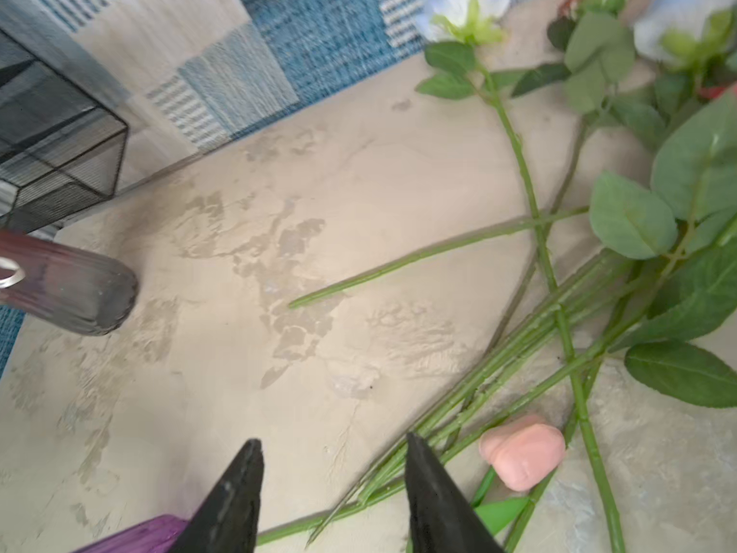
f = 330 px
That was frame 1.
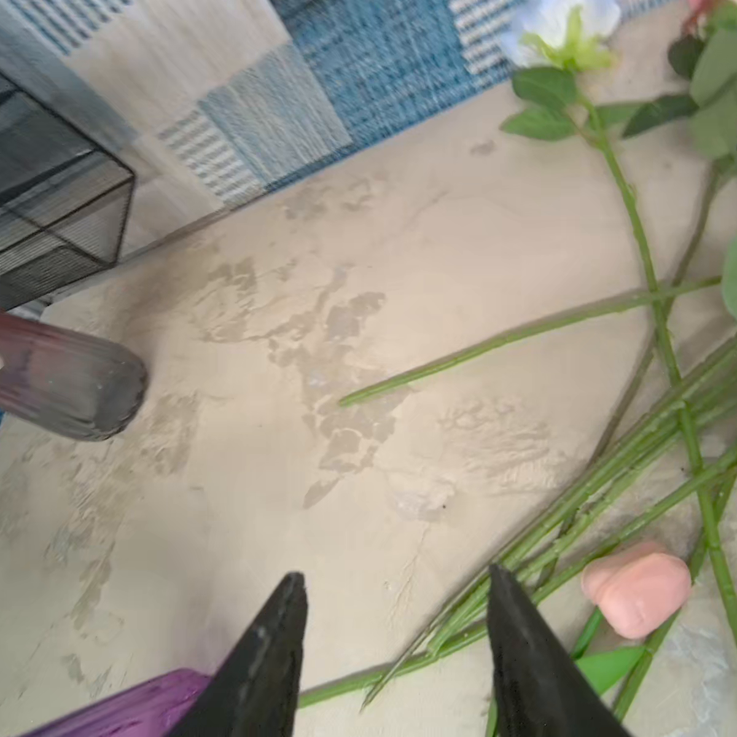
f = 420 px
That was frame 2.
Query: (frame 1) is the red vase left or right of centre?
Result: left
